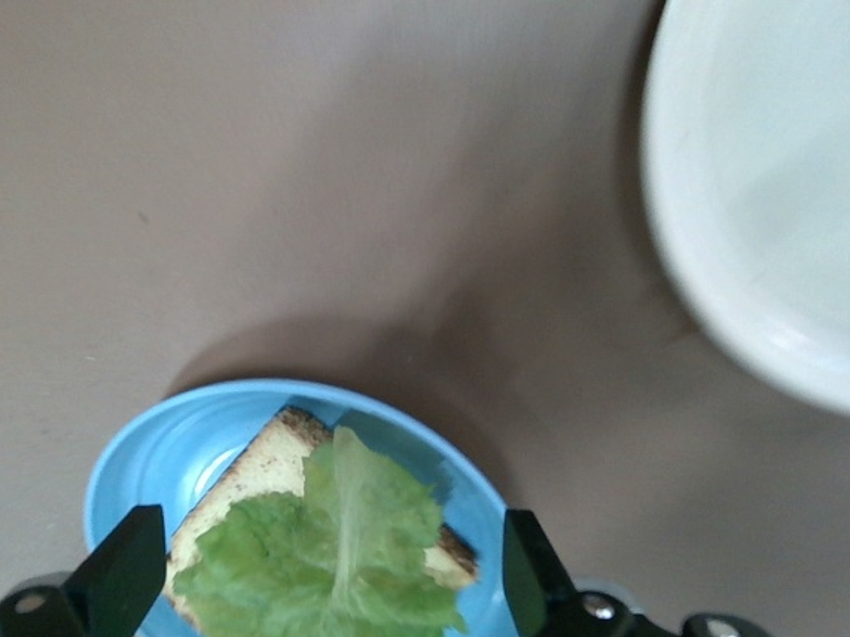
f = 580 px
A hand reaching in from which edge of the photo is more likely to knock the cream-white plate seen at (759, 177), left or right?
Right
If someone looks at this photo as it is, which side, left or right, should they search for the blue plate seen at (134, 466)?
Left
